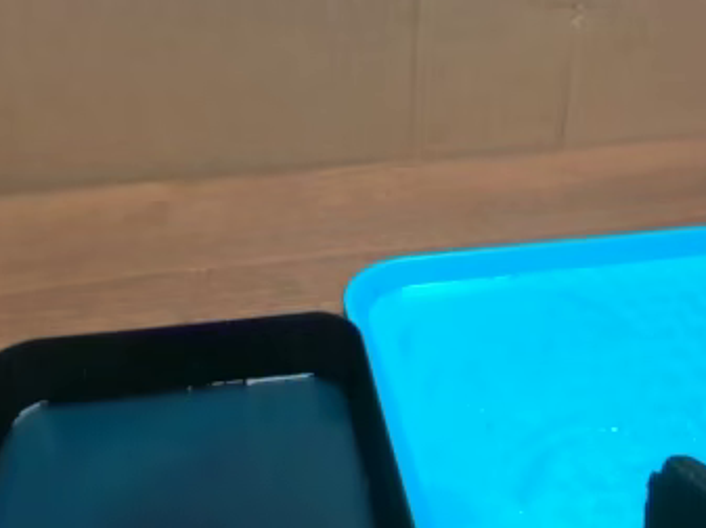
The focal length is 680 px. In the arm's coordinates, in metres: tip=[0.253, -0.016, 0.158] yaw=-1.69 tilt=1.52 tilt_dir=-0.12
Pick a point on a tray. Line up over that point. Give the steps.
Tray: pixel (591, 357)
Spot straight below the gripper: below the picture
Gap right in the picture ≈ 0.145 m
Gap up in the picture ≈ 0.230 m
Picture right, in the arm's axes = (cos(yaw), sin(yaw)) = (cos(-1.69), sin(-1.69)) = (-0.119, -0.993)
Picture up, in the arm's axes = (-sin(yaw), cos(yaw)) = (0.993, -0.119)
Move = gap right × picture right + gap up × picture up = 0.145 × (-0.119, -0.993) + 0.230 × (0.993, -0.119) = (0.211, -0.171) m
Target = tip + move = (0.253, -0.016) + (0.211, -0.171) = (0.464, -0.187) m
Distance to move = √(0.211² + (-0.171)²) = 0.272 m
Lined up to begin with (within 0.02 m)? 0.272 ≥ 0.02, so no
